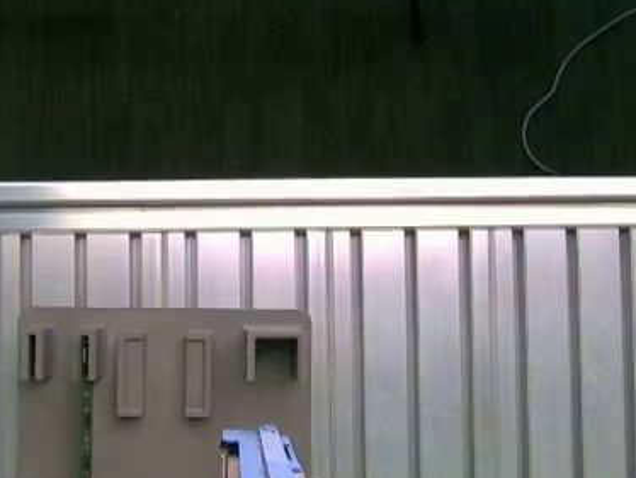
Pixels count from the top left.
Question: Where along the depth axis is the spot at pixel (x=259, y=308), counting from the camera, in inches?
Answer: 18.9

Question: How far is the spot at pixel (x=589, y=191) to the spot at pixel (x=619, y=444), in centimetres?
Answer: 18.7

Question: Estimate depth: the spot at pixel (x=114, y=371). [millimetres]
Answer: 449

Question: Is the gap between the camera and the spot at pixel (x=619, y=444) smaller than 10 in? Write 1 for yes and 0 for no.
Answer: 0

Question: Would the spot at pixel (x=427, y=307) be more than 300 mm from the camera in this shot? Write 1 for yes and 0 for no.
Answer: 1

